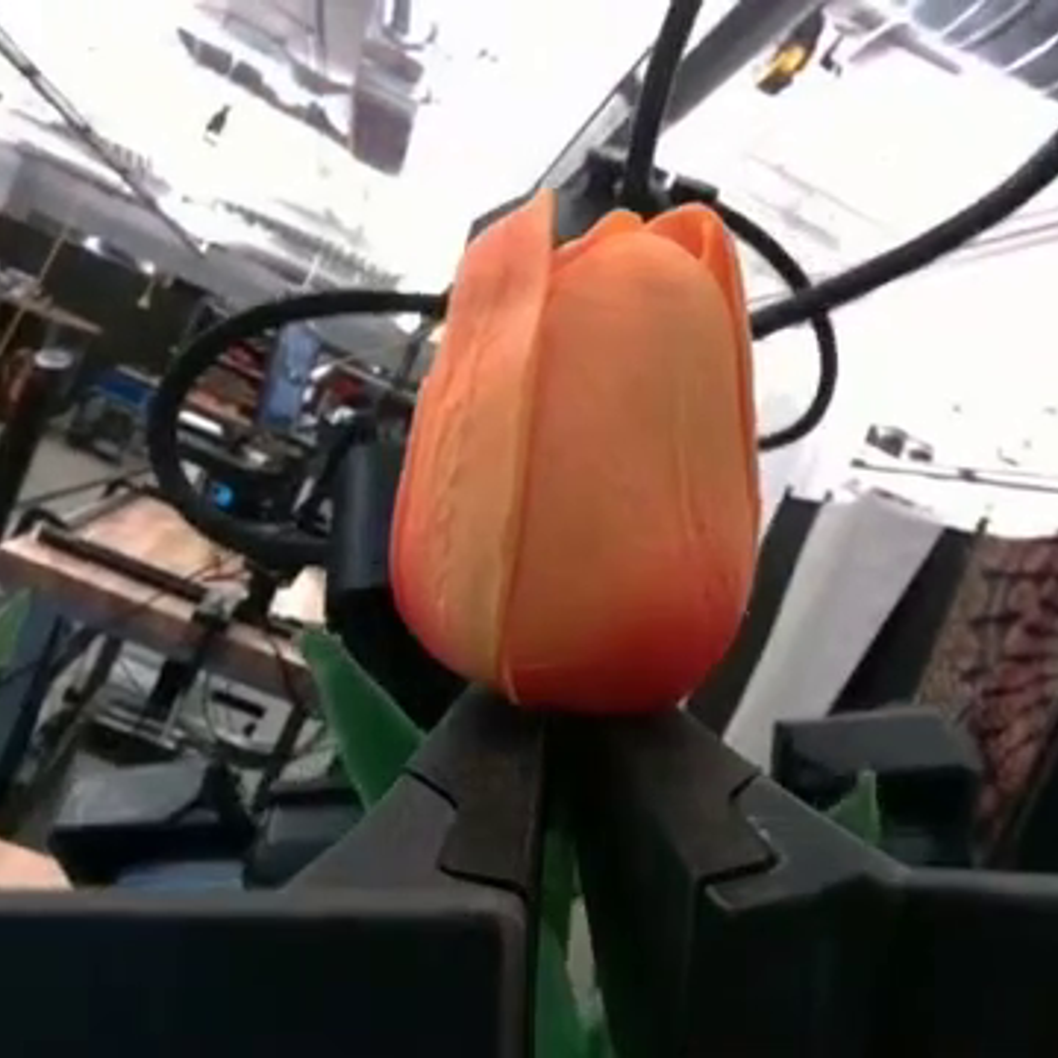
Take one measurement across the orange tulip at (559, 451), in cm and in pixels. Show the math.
Actual span ~ 3.4 cm
Endpoints: (410, 437), (756, 470)
Apparent span = sqrt((756 - 410)**2 + (470 - 437)**2) = 348 px
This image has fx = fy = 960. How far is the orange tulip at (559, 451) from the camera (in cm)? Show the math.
Depth = focal length * actual span / apparent span = 960 * 3.4 / 348 = 9.4 cm
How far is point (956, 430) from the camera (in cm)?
451.6
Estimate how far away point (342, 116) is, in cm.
502.3
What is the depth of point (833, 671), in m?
3.79
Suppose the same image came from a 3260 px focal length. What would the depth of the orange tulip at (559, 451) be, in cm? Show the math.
Depth = focal length * actual span / apparent span = 3260 * 3.4 / 348 = 31.9 cm
